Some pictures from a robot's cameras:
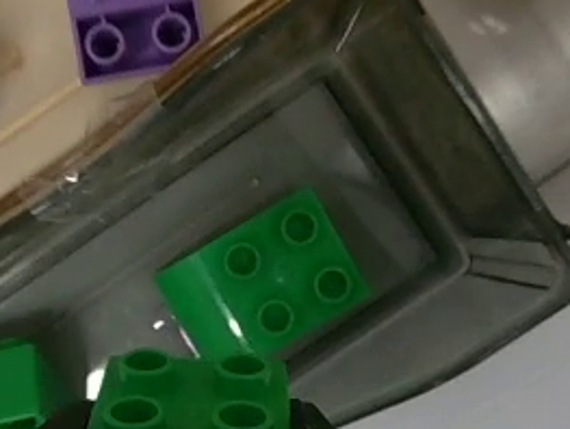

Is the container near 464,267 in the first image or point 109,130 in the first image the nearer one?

Point 109,130 in the first image

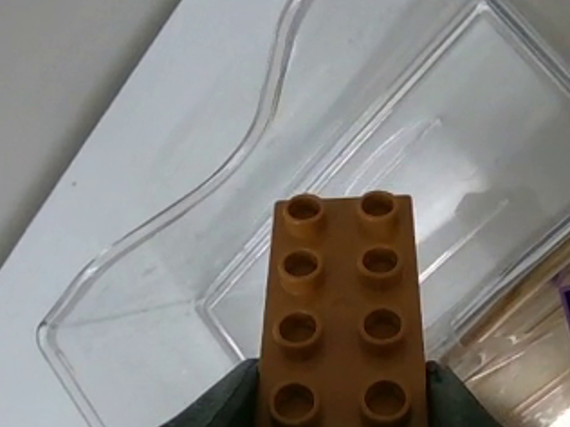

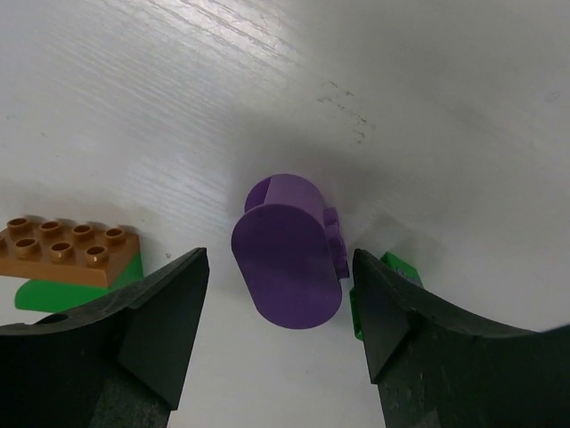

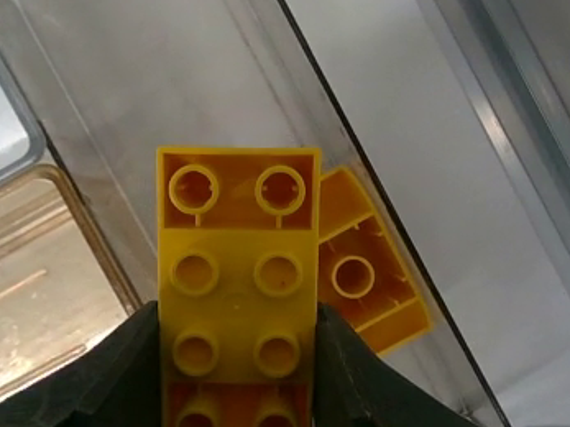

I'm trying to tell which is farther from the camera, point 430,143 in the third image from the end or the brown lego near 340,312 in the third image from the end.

Point 430,143 in the third image from the end

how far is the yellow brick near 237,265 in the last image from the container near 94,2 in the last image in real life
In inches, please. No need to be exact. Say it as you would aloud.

Six inches

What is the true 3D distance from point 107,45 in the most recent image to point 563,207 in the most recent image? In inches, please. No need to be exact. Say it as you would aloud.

Eight inches

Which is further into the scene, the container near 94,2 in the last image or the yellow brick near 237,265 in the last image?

The container

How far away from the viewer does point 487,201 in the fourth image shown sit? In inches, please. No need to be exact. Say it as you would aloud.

Ten inches

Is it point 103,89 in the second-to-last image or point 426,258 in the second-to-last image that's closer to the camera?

Point 103,89 in the second-to-last image

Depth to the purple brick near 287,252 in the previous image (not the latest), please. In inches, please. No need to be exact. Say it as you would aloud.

Five inches

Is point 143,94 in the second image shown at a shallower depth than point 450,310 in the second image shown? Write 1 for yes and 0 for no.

0

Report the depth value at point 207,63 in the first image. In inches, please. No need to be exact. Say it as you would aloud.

Seven inches

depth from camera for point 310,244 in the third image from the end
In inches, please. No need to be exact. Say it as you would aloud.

Six inches

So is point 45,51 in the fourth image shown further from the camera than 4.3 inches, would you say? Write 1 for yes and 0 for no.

1

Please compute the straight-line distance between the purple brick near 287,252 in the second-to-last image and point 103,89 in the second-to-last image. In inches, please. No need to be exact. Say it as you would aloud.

Four inches

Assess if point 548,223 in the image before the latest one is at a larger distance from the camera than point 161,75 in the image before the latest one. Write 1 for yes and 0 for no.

1

